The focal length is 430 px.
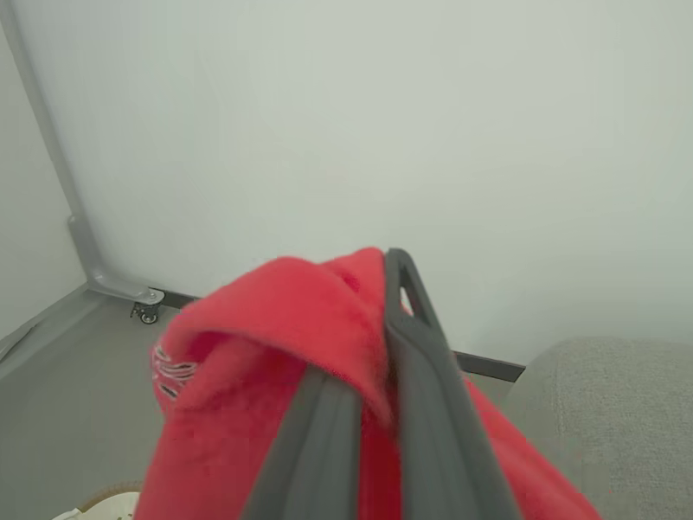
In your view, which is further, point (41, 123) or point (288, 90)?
point (41, 123)

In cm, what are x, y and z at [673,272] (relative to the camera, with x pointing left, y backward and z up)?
(-46.8, -58.9, -1.9)

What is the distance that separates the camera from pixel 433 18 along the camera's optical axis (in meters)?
0.533

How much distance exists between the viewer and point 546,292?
0.679 meters

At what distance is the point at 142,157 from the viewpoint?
0.836 meters

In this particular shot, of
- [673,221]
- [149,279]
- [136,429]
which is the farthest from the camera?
[149,279]

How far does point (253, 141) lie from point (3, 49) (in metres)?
0.504

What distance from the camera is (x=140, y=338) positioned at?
96.0cm

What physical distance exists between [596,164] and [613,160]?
21mm

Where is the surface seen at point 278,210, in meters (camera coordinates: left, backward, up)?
(0.126, -0.788, 0.092)

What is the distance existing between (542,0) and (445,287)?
445 millimetres

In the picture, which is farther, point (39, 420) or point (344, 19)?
point (39, 420)

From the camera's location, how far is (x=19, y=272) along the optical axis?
863 mm

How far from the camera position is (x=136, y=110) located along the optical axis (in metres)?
0.784

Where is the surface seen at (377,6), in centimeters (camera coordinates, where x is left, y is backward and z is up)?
(-4.1, -55.0, 33.6)

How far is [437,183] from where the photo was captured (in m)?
0.650

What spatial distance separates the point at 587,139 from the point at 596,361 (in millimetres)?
294

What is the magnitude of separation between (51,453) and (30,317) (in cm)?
31.8

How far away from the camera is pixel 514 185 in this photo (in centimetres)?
60.8

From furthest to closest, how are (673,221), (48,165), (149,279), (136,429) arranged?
(149,279) → (48,165) → (136,429) → (673,221)

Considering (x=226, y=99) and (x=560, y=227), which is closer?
(x=560, y=227)

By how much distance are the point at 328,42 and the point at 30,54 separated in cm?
62.0

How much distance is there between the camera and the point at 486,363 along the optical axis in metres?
0.801
